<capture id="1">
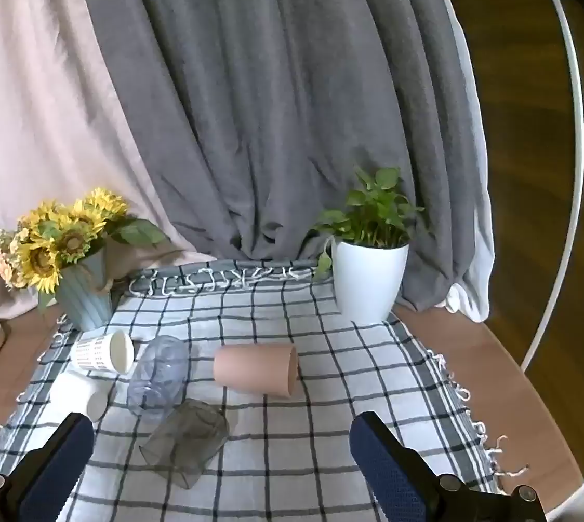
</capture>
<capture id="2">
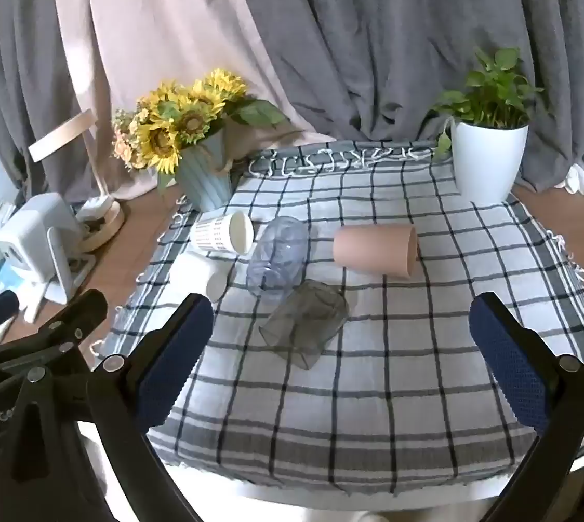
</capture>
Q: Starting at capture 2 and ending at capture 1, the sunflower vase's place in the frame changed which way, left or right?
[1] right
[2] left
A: [2] left
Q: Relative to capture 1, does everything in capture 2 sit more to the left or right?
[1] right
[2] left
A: [1] right
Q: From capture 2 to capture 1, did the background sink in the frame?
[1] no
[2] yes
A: [2] yes
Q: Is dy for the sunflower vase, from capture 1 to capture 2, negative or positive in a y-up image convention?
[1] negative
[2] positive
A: [2] positive
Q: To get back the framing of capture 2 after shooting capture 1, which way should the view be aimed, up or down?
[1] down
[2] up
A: [1] down
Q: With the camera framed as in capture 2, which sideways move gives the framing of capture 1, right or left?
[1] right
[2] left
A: [1] right
